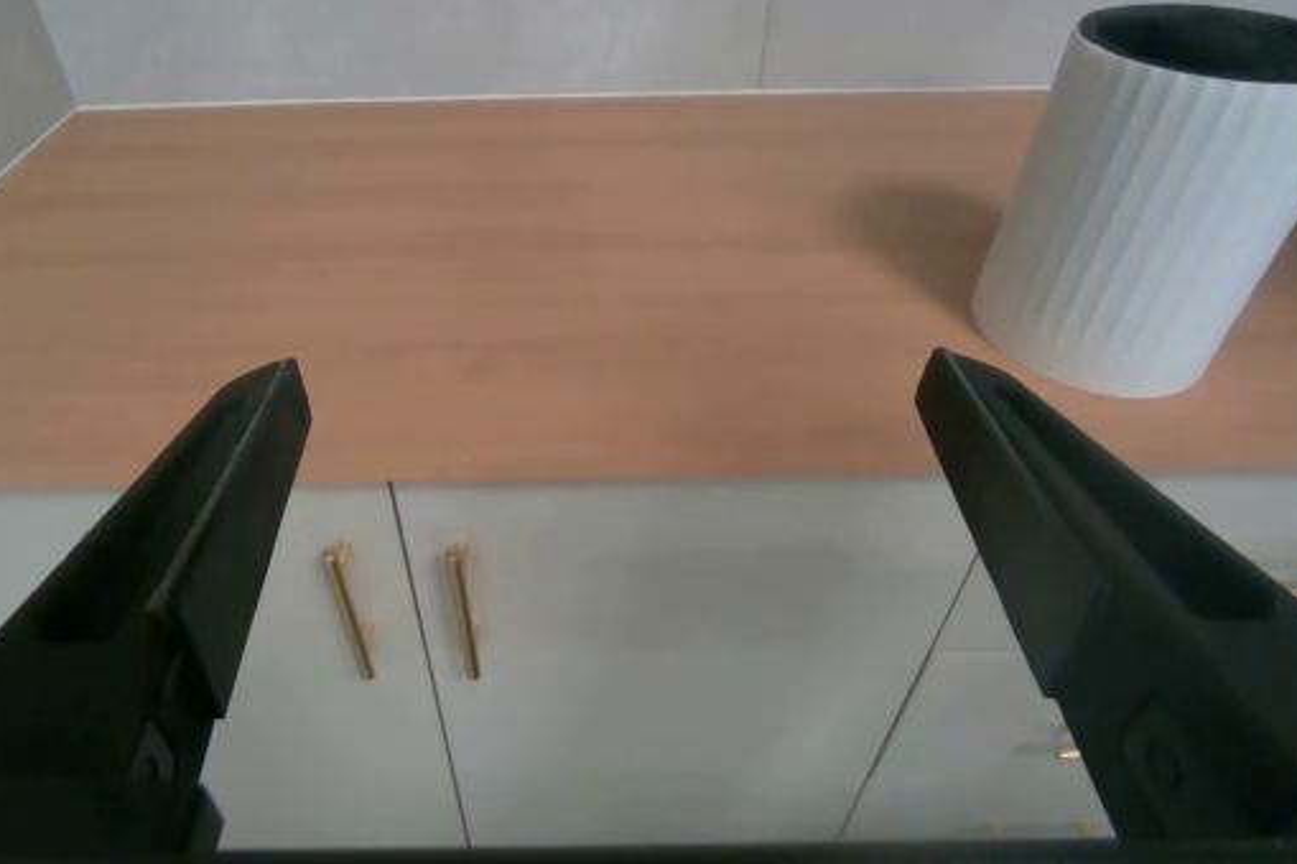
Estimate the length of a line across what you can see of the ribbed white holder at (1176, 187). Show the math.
Physical size ~ 23.5 cm
Edges: (1099, 392), (1242, 13)
Size in the image = sqrt((1242 - 1099)**2 + (392 - 13)**2) = 405 px
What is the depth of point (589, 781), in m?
0.840
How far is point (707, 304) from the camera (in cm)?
61.6
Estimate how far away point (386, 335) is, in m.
0.596
